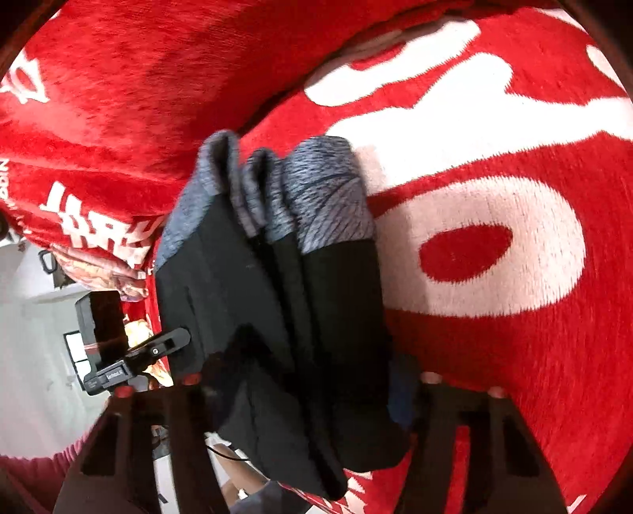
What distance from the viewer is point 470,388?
87 millimetres

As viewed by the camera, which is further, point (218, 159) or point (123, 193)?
point (123, 193)

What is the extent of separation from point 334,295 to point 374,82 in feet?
0.422

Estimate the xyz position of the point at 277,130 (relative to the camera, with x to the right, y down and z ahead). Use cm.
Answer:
(-2.7, -11.3, 17.4)

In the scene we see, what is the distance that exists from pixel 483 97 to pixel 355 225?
93 mm

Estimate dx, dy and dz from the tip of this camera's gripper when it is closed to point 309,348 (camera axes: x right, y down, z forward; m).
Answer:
(-0.001, -0.004, -0.032)

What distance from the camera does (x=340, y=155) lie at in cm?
10.2

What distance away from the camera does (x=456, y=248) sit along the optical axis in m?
0.093

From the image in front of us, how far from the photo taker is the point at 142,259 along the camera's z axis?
532mm

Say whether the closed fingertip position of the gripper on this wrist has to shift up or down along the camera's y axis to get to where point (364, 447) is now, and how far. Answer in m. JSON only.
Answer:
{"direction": "down", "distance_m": 0.044}

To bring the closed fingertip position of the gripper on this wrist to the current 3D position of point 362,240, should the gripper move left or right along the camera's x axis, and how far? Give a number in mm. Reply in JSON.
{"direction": "right", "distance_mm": 20}

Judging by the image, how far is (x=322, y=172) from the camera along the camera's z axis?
0.320ft

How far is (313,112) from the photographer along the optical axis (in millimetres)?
147

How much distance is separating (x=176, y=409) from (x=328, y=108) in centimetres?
18.2

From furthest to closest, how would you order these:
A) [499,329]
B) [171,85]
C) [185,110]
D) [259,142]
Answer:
[259,142] > [185,110] > [171,85] > [499,329]

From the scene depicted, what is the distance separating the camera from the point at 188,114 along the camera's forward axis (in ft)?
0.468

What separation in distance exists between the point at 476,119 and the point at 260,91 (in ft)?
0.490

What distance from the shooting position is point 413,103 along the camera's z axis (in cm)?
9.8

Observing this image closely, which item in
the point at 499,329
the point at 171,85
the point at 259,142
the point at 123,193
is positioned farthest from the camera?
the point at 123,193

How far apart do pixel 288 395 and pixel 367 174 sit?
122 mm

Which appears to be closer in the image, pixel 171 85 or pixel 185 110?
pixel 171 85

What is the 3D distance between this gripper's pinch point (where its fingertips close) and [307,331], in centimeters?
3.4

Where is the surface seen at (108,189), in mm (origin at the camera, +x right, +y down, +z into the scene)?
(-288, -114, 246)

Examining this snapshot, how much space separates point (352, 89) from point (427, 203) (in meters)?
0.091

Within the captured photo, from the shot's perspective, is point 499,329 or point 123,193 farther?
point 123,193

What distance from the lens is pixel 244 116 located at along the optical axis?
179 mm

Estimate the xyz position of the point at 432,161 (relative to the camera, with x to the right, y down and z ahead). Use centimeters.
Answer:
(5.8, -5.1, 9.7)
